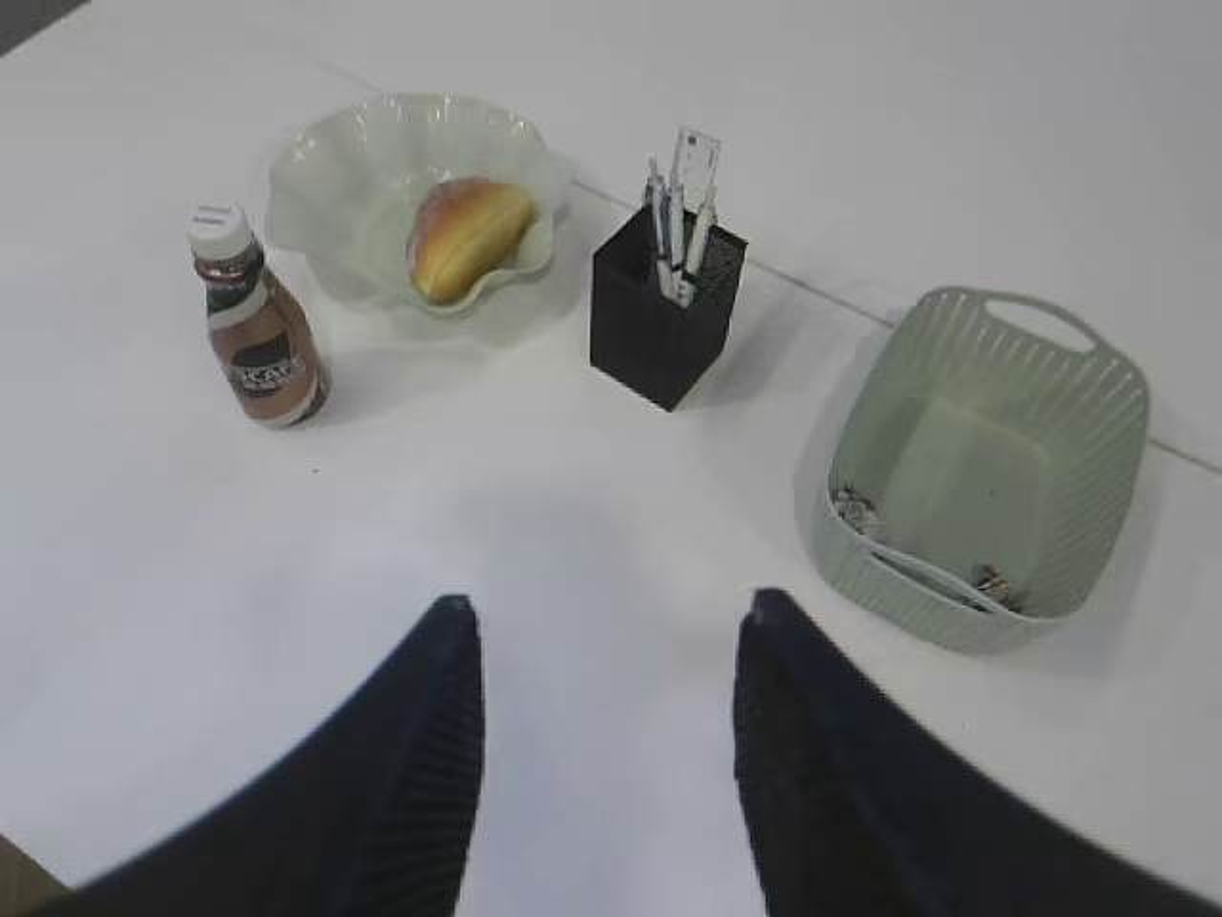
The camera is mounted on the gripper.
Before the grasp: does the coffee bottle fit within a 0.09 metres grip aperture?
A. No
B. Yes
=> B
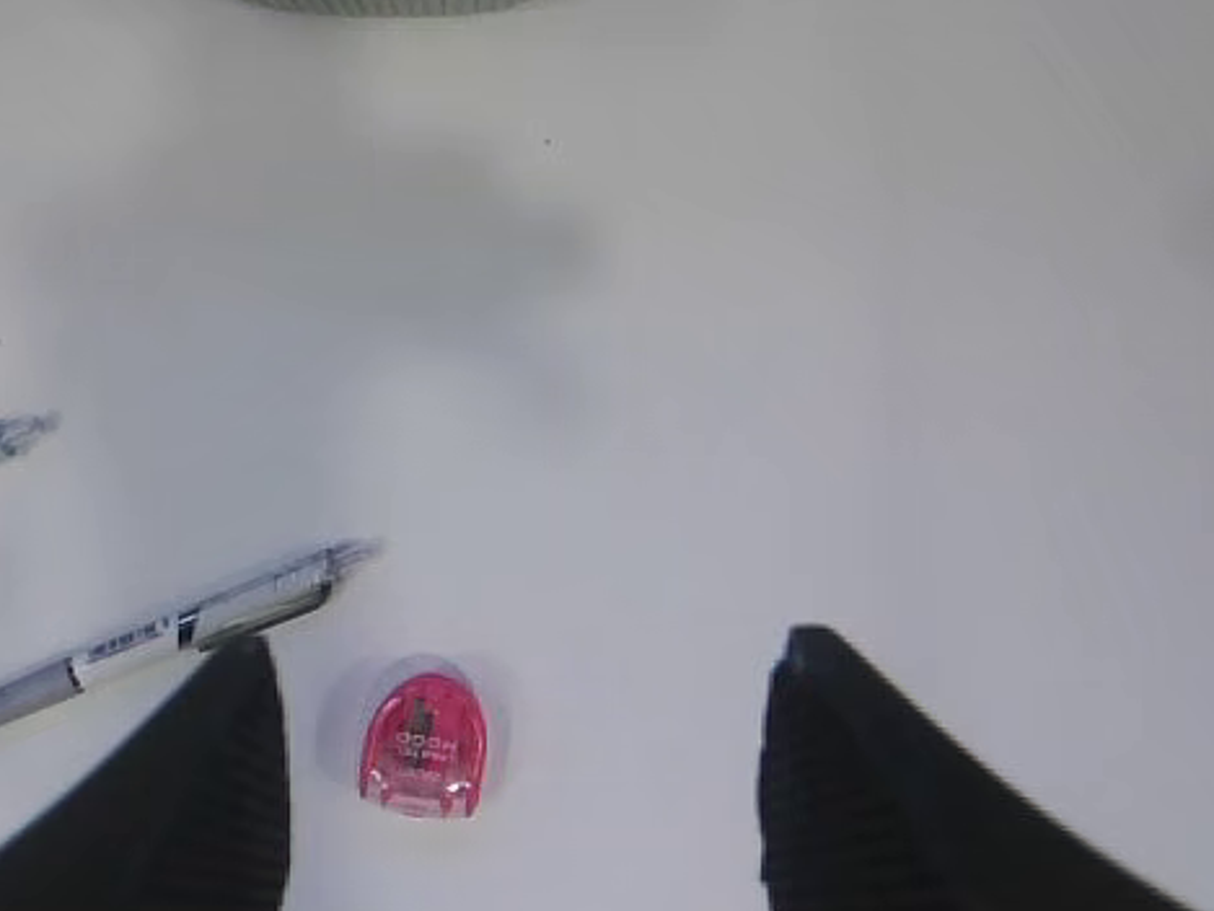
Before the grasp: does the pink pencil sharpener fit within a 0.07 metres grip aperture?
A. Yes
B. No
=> A
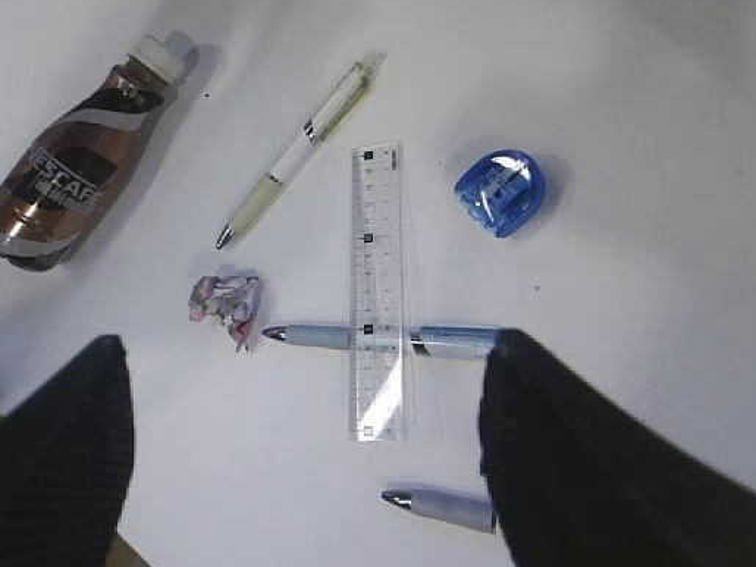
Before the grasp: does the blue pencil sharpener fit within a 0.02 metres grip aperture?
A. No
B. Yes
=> A
